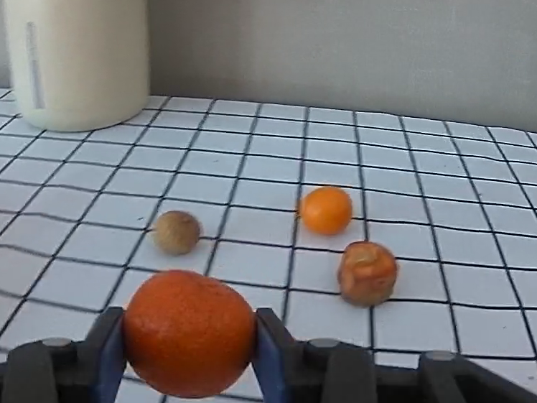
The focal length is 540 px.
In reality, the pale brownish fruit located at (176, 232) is 1.2 in wide.
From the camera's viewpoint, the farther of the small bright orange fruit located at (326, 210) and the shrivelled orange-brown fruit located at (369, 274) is the small bright orange fruit.
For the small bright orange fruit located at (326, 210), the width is 1.4 in.
